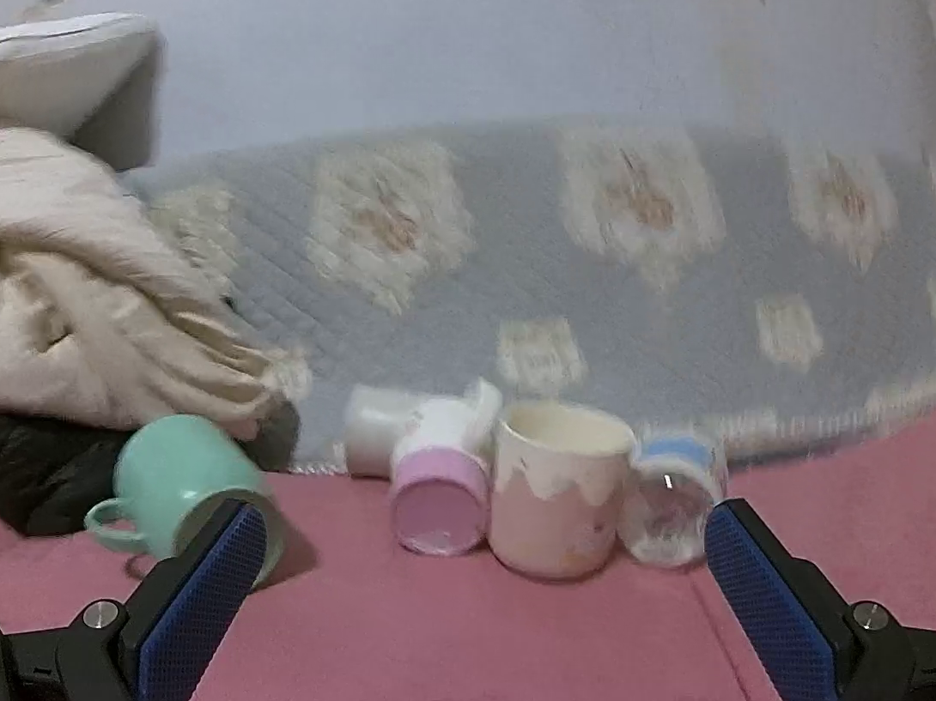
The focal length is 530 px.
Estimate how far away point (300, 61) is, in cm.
62.1
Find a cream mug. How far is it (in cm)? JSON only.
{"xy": [561, 457], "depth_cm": 27.8}
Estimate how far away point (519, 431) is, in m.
0.32
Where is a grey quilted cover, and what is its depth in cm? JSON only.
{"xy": [751, 294], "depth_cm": 53.4}
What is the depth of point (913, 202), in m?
0.53
